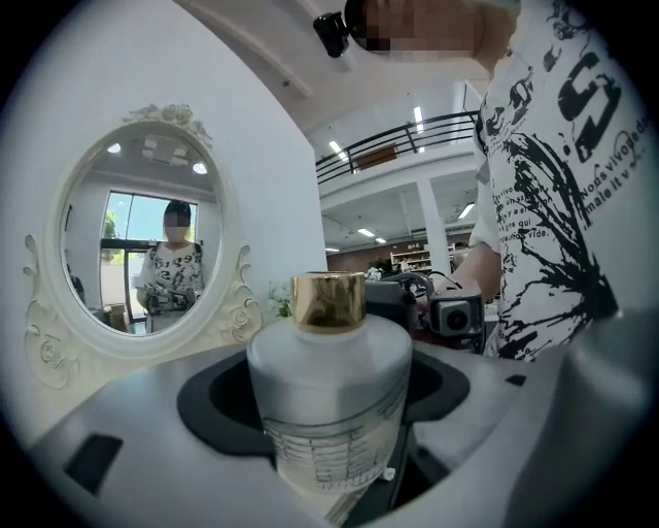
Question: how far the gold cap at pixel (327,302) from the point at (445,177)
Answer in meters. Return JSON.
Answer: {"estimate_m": 3.20}

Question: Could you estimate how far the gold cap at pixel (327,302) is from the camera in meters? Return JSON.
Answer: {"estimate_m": 0.07}

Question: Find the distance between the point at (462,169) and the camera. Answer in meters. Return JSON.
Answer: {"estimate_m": 1.86}

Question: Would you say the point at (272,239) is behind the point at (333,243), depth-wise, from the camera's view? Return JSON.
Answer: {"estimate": false}

